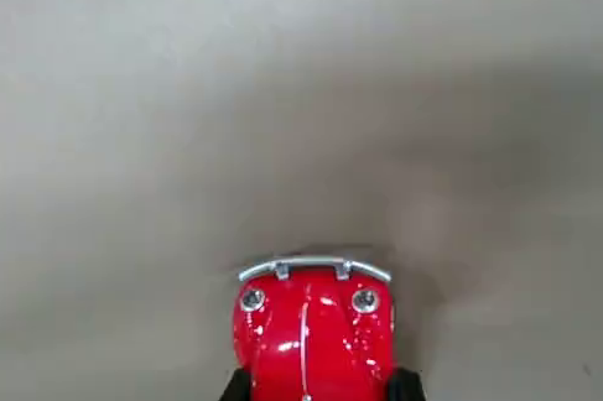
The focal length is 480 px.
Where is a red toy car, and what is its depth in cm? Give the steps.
Position in the image: (312, 314)
Edges: (251, 392), (385, 392)
Size in pixels = 385 − 251 = 134 px
True size ≈ 3.6 cm
Distance = focal length × true size / size in pixels = 480 × 3.6 / 134 = 12.9 cm
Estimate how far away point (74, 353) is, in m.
0.172
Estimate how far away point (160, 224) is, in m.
0.151
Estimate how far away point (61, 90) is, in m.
0.140
